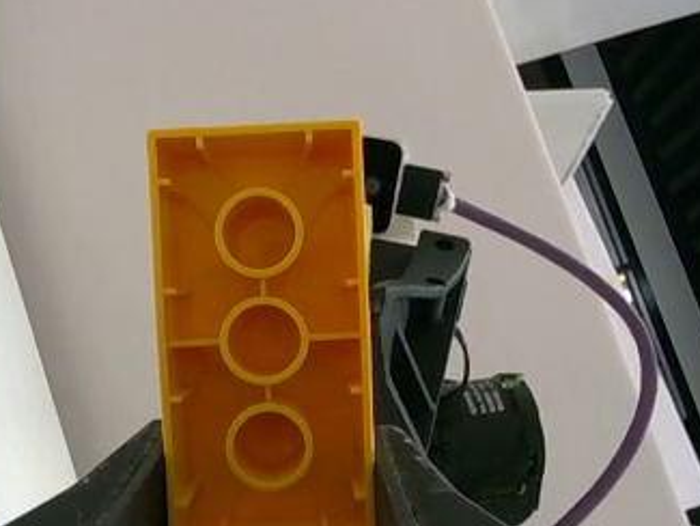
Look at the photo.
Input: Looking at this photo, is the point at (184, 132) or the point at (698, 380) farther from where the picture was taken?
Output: the point at (698, 380)
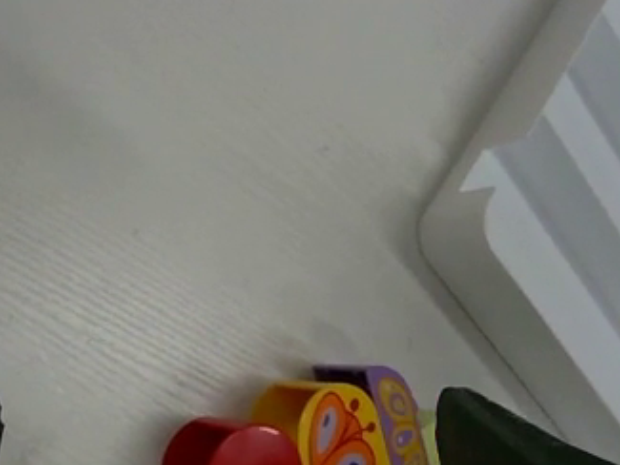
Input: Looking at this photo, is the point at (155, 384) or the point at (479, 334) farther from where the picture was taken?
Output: the point at (479, 334)
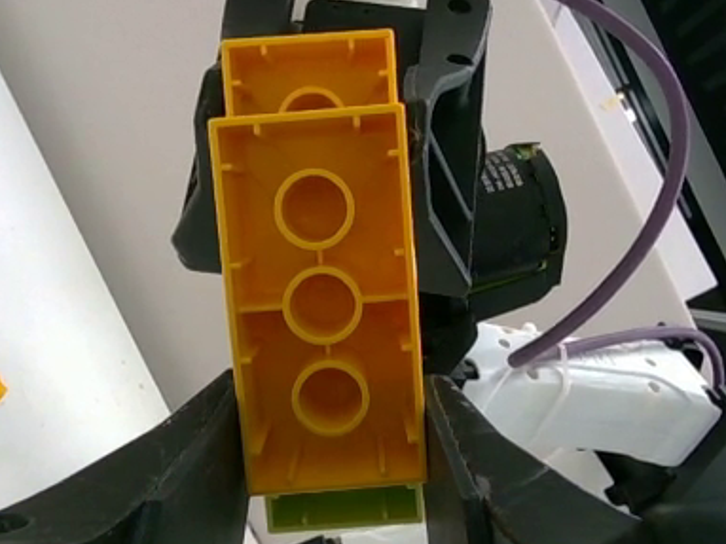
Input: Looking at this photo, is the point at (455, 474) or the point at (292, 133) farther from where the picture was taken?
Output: the point at (292, 133)
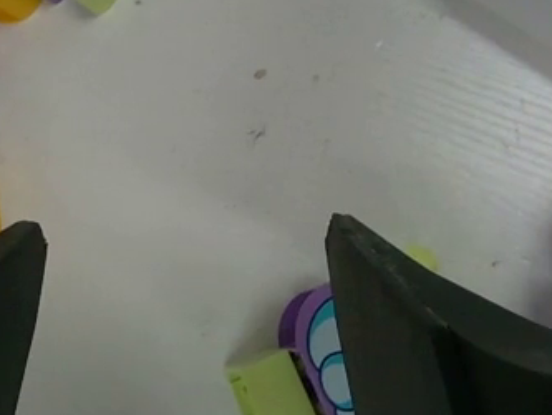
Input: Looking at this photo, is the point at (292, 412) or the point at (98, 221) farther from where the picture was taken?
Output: the point at (98, 221)
